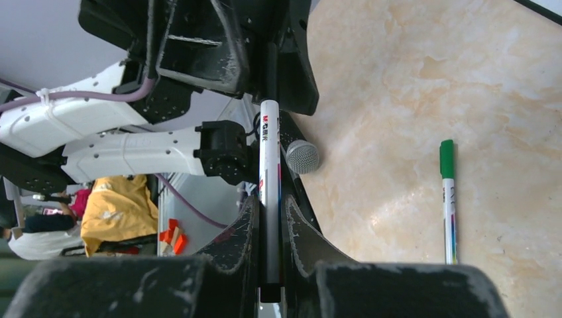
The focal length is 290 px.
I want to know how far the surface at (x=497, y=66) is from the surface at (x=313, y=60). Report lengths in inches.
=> approximately 12.1 in
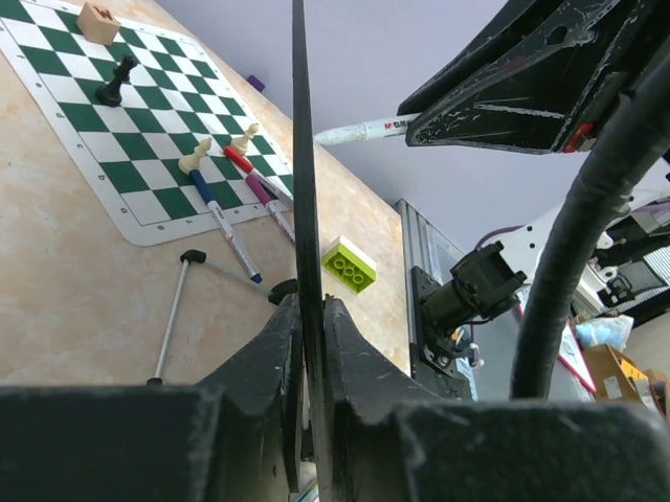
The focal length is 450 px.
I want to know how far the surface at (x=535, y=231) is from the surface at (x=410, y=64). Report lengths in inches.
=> approximately 14.9 in
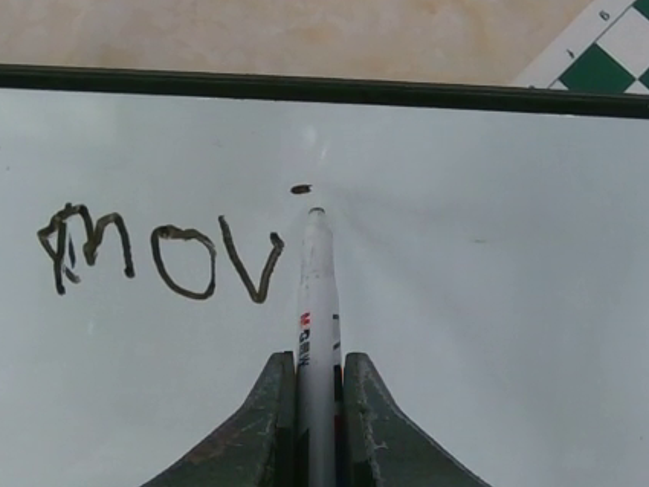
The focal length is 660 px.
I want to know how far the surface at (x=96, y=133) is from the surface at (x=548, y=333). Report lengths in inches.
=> approximately 6.1 in
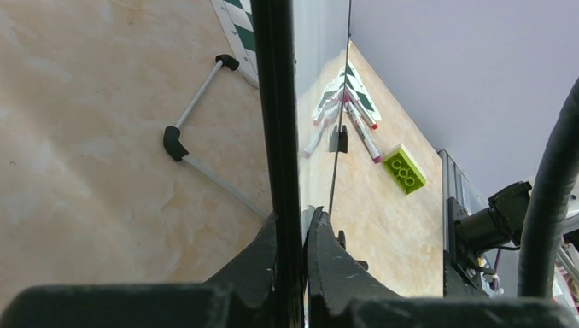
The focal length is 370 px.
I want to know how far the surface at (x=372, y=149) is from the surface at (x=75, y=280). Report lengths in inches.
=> approximately 16.5 in
